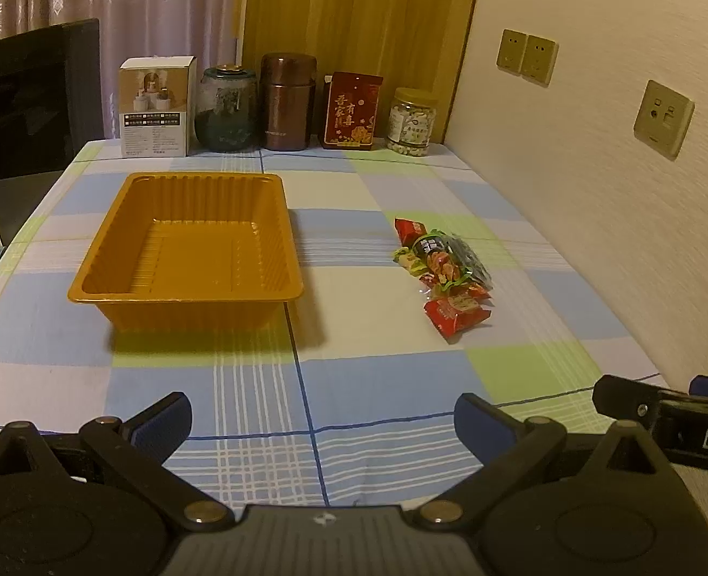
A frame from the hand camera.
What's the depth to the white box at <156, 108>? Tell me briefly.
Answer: Estimated at 614 mm.
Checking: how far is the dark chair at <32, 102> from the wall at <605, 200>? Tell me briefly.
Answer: Around 1174 mm, point to point.
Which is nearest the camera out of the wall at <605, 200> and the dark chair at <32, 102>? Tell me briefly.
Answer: The wall is nearer.
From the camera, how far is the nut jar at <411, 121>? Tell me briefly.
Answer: It's roughly 807 mm from the lens.
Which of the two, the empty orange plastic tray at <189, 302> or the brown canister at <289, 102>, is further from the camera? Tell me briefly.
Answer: Farther: the brown canister
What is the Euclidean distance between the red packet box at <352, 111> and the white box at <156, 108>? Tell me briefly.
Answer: Around 381 mm.
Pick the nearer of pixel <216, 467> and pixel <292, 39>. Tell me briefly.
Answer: Pixel <216, 467> is closest.
